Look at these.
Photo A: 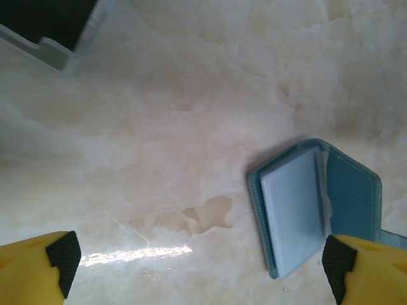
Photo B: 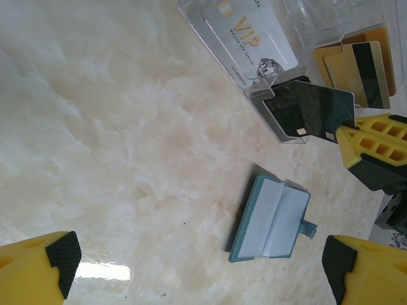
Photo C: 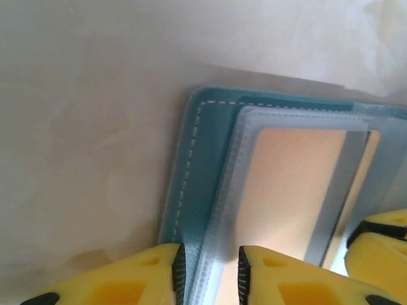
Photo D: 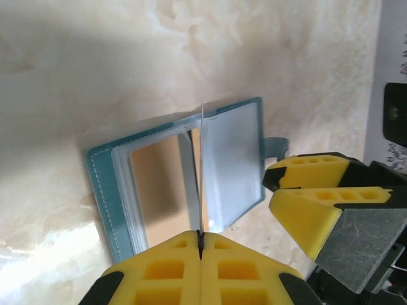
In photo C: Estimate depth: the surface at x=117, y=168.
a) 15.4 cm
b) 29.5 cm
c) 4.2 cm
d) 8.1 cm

d

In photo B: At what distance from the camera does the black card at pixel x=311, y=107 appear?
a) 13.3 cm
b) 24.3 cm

b

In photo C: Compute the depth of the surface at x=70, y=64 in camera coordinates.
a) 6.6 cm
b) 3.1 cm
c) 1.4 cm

a

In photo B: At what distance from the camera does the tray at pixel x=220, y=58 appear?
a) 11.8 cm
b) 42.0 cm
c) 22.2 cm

c

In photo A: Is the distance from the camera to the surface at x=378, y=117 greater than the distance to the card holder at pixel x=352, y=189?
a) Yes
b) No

a

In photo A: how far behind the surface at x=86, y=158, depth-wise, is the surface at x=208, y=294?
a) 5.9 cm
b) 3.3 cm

a

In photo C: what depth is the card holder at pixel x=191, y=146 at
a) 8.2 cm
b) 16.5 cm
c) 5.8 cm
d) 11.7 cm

a

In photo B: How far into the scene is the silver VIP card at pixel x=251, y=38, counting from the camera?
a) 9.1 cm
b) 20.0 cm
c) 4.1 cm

b

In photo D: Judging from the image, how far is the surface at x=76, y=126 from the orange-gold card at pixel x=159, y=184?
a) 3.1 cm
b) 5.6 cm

b

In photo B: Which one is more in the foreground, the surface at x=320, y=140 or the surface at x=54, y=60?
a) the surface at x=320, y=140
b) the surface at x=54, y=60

b

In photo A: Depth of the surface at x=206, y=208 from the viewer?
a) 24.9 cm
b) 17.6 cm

b

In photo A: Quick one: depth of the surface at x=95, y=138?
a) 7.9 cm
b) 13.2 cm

b

